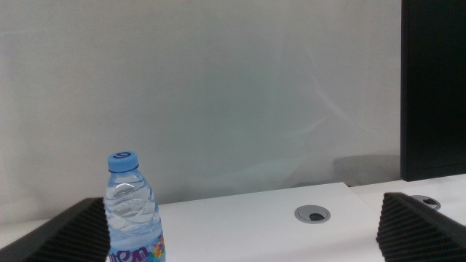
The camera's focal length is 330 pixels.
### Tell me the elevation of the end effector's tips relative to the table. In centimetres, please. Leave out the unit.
21.2

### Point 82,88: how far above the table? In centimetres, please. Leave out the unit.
20.0

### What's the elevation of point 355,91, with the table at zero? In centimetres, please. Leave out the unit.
17.4

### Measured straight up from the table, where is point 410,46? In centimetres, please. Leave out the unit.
26.4

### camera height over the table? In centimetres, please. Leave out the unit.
27.4

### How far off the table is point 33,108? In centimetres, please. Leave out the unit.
17.0

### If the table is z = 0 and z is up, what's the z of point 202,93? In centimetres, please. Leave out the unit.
18.3

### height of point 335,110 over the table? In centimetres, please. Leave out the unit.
13.9

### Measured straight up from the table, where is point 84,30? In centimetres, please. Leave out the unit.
29.2

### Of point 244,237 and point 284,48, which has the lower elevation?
point 244,237

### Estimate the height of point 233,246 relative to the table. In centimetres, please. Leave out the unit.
0.0

